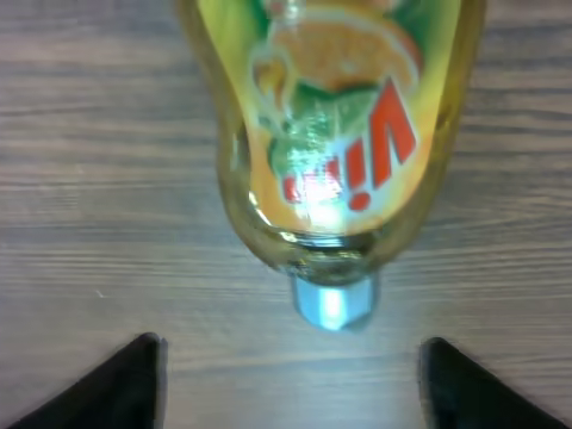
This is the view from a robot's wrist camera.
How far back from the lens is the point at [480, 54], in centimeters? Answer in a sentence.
The camera is 10.6 cm from the point at [480, 54].
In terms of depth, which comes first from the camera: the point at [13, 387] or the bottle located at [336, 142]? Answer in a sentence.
That's the bottle located at [336, 142].
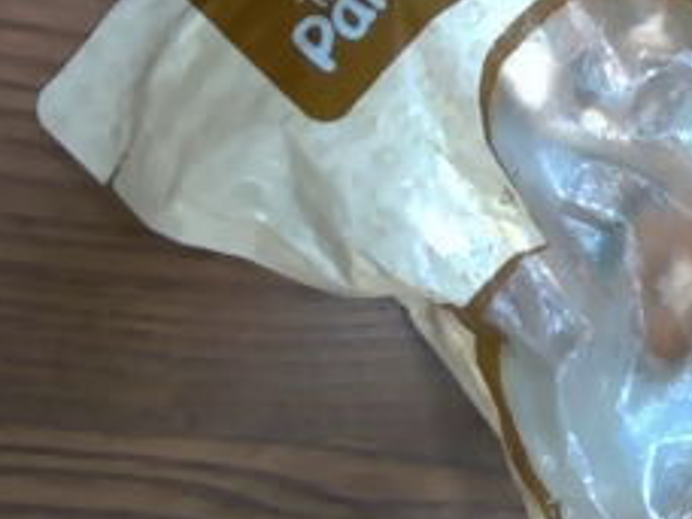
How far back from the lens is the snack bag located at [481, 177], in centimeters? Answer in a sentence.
The camera is 20.7 cm from the snack bag located at [481, 177].
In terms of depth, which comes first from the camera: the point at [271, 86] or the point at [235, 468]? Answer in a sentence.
That's the point at [271, 86].
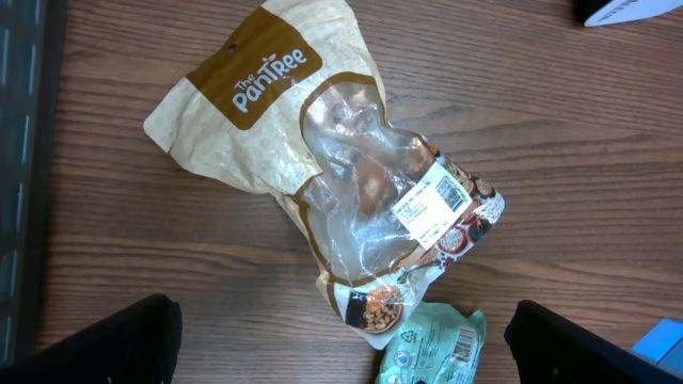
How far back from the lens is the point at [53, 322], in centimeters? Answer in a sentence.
The camera is 23.1 cm from the point at [53, 322].
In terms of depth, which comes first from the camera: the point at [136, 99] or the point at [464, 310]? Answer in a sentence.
That's the point at [136, 99].
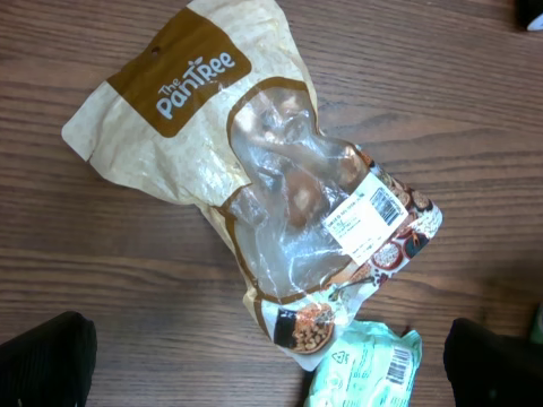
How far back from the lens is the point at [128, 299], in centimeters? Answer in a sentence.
The camera is 24.6 cm from the point at [128, 299].
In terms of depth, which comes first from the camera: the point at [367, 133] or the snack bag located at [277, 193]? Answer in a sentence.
That's the snack bag located at [277, 193].
